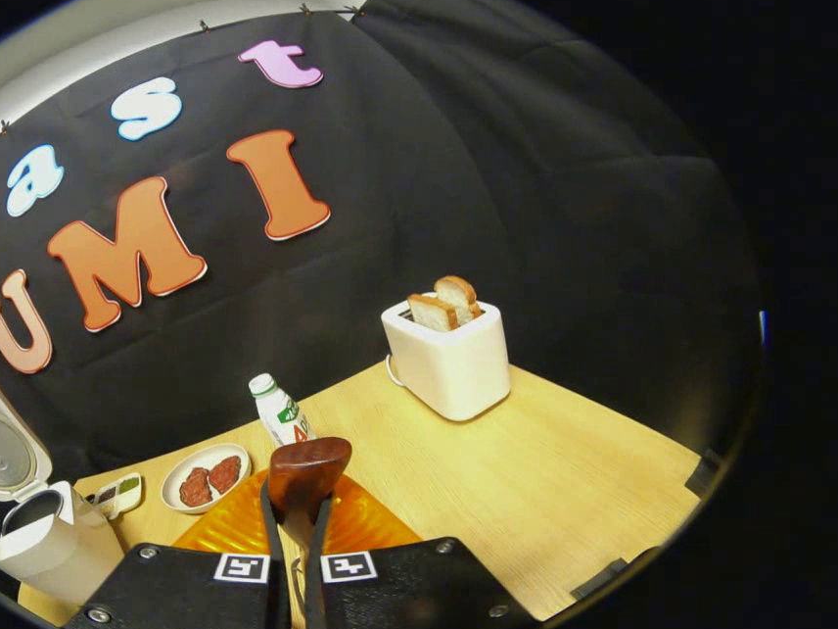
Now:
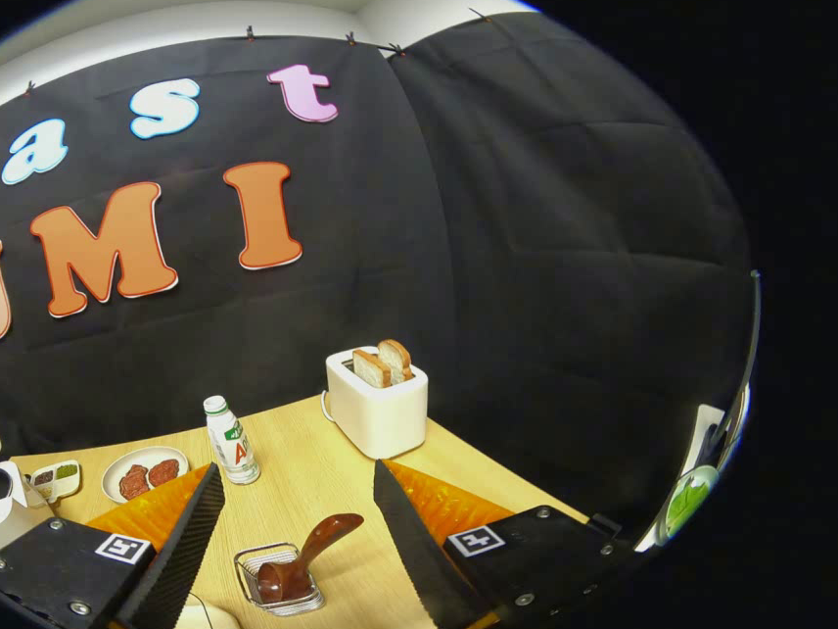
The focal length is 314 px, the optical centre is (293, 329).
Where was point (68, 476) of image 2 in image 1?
[129, 490]
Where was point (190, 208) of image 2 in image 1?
[201, 193]
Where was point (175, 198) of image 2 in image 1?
[183, 187]
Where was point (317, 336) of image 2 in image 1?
[366, 297]
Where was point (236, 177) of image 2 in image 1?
[240, 153]
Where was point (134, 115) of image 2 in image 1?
[118, 121]
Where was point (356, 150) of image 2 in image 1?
[352, 103]
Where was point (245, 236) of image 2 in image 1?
[265, 208]
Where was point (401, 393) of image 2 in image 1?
[473, 333]
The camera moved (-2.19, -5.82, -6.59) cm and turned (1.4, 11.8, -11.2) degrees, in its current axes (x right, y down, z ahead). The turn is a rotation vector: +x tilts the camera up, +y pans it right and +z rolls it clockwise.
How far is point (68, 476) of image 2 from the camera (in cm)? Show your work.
Same point in image 1: (129, 490)
Lens distortion: too large to triangulate
Depth ≈ 52.1 cm
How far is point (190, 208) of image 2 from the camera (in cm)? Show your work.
Same point in image 1: (201, 193)
Lens distortion: too large to triangulate
Depth ≈ 62.9 cm
